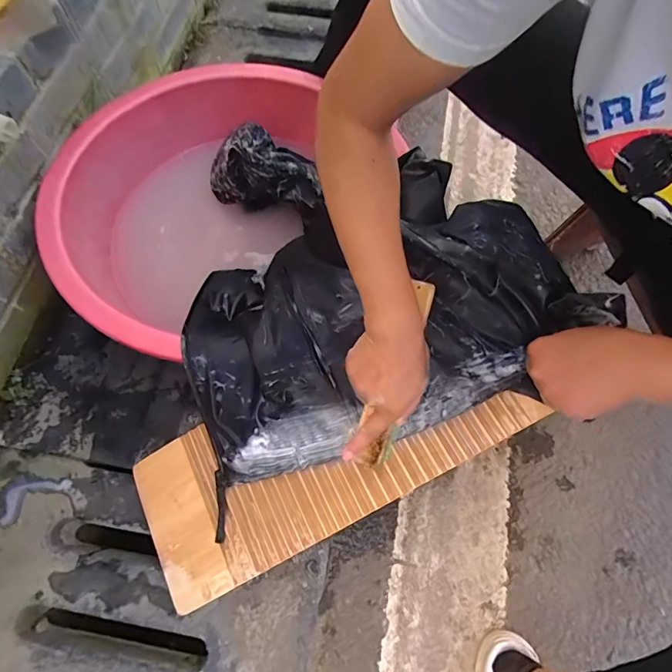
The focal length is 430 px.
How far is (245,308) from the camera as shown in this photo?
24.28 inches

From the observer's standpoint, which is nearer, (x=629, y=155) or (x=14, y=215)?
(x=629, y=155)

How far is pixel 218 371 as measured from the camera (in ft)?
1.685

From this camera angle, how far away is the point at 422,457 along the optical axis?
0.478 metres

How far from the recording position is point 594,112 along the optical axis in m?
0.252

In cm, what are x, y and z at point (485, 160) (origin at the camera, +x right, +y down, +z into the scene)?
(29.5, -34.6, 84.9)

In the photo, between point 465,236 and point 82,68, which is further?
point 82,68

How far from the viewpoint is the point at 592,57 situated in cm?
23.5

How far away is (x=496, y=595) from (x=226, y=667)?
1.131ft

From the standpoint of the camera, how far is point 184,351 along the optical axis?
51.6 centimetres

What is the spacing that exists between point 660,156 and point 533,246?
0.232 meters

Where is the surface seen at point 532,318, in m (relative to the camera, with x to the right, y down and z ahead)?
(0.200, -0.018, 0.438)

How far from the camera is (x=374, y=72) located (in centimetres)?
31.6

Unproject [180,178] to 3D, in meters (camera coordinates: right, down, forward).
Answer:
(-0.286, -0.291, 0.794)

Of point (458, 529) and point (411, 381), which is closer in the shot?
point (411, 381)

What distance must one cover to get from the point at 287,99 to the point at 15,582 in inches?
32.21

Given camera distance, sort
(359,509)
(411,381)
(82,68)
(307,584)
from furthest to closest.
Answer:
(82,68), (307,584), (359,509), (411,381)

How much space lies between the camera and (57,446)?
0.616 metres

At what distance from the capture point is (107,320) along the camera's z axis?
526 millimetres

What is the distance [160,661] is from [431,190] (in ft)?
2.192

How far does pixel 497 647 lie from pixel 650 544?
0.257m

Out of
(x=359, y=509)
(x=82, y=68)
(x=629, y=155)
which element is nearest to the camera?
(x=629, y=155)

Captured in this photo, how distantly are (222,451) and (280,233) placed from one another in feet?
1.243
